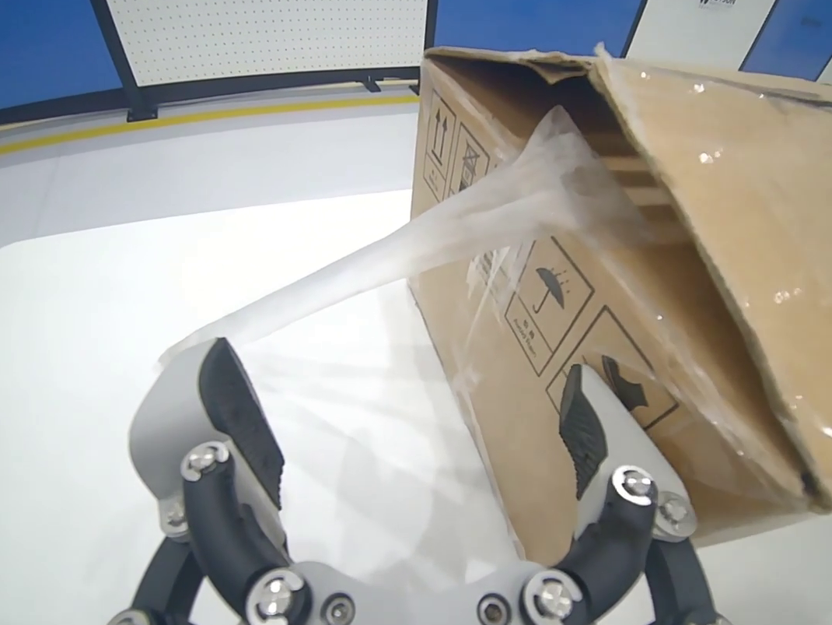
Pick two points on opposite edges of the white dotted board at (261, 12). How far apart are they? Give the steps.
Physical span ≈ 143.8 cm
Edges: (112, 12), (425, 12)
Span in pixels = 425 − 112 = 313 px
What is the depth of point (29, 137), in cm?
156.0
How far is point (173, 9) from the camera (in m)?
1.49
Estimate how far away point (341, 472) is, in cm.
22.7
